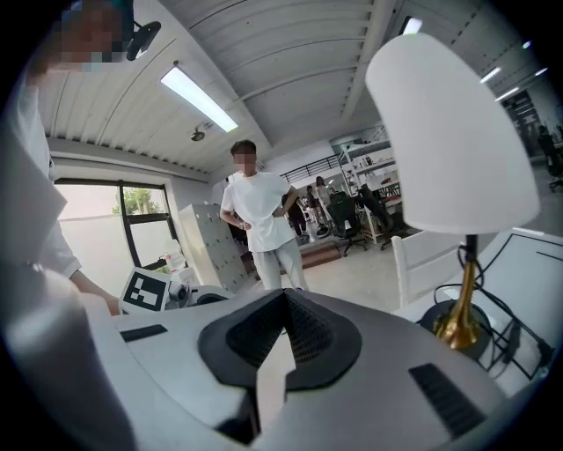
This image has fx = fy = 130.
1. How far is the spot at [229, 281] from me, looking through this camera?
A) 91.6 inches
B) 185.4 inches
A
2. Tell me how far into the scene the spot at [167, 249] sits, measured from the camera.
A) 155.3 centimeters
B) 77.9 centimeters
A
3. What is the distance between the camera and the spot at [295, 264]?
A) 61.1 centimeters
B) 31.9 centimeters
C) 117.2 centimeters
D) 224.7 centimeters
C
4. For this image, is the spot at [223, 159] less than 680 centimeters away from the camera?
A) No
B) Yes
B
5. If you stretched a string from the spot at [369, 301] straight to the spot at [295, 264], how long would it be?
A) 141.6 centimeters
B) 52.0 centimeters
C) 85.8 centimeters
C
